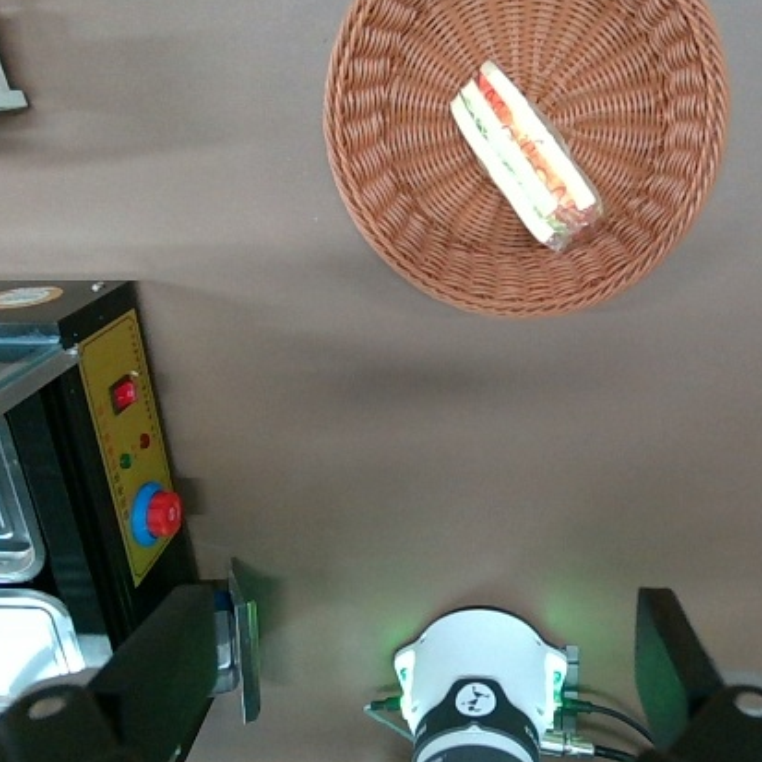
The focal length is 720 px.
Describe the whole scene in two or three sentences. A round wicker basket holding a wrapped sandwich sits on a plain grey-brown surface. To the left is a black machine with a yellow control panel, a red switch and a red and blue knob, next to some shiny metal trays. Dark gripper fingers reach in at the bottom corners, with a white and black device glowing green between them.
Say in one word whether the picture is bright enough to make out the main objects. Yes
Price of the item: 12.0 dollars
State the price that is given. The price given is 12.0 dollars.
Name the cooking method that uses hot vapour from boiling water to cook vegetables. Steaming
The gripper must shift which way to line up with the sandwich located at (526, 157), left or right? right
If the gripper moves 6.6 in in the direction it points, is it still short of the sandwich located at (526, 157), or not? Yes.
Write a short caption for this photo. A robot's view of a wrapped sandwich in a wicker basket near a black machine.
